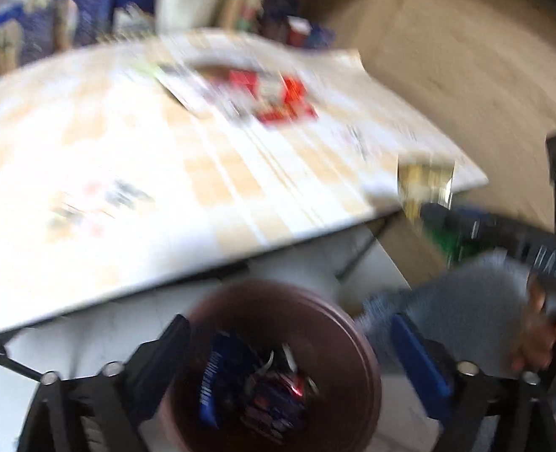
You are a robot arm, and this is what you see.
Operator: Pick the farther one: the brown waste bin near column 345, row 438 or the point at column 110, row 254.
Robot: The brown waste bin near column 345, row 438 is more distant.
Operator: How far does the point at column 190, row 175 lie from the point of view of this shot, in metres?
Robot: Somewhere near 0.175 metres.
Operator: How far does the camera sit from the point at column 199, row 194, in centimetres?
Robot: Maybe 16.6 centimetres.
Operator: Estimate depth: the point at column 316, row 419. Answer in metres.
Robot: I'd estimate 0.314 metres.
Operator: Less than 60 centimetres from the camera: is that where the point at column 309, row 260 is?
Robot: no
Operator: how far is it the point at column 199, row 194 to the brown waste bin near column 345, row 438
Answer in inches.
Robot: roughly 12.5 inches
